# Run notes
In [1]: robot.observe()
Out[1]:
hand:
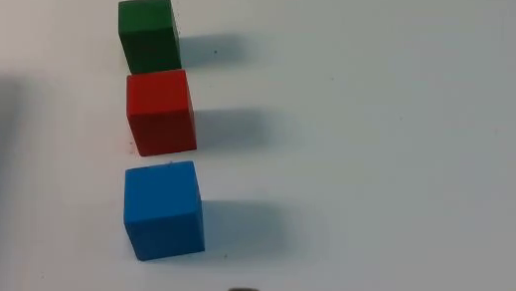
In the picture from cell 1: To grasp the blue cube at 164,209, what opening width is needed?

Around 2.0 in.

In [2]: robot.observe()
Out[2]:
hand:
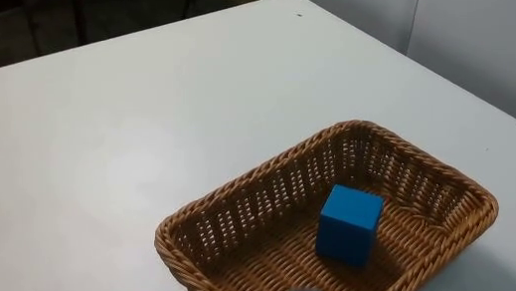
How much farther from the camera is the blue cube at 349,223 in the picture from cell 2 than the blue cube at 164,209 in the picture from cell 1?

5.8 in.

